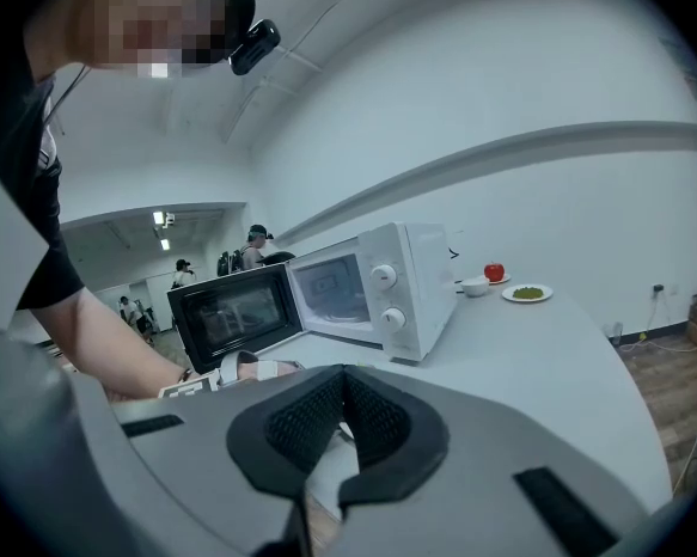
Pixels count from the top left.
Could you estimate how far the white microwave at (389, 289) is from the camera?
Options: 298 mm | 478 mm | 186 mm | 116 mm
298 mm
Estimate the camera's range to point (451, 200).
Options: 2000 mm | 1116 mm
1116 mm
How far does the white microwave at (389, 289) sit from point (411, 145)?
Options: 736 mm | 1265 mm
1265 mm
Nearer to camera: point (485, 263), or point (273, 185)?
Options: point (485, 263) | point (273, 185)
point (485, 263)
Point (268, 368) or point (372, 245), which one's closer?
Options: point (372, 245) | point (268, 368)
point (268, 368)
